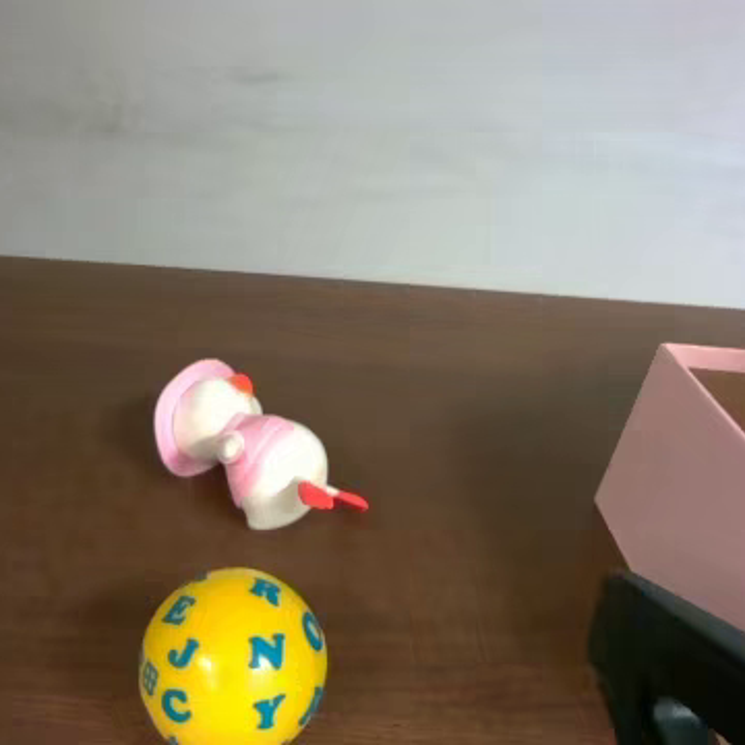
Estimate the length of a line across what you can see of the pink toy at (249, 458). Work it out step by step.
Physical size ≈ 9.9 cm
Opposite edges: (167, 388), (307, 507)
Apparent size = √((307 − 167)² + (507 − 388)²) = 184 px
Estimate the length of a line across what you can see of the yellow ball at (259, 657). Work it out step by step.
Physical size ≈ 6.5 cm
Opposite edges: (141, 657), (325, 657)
Apparent size = 325 − 141 = 184 px
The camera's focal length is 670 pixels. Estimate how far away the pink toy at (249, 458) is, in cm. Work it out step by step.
Depth = focal length × physical size ÷ apparent size = 670 × 9.9 ÷ 184 = 36.0 cm
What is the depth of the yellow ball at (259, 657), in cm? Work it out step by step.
Depth = focal length × physical size ÷ apparent size = 670 × 6.5 ÷ 184 = 23.7 cm
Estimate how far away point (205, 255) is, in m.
0.612
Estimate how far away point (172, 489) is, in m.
0.365
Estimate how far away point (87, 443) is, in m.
0.393
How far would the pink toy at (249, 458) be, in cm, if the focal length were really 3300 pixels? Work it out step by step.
Depth = focal length × physical size ÷ apparent size = 3300 × 9.9 ÷ 184 = 177.6 cm
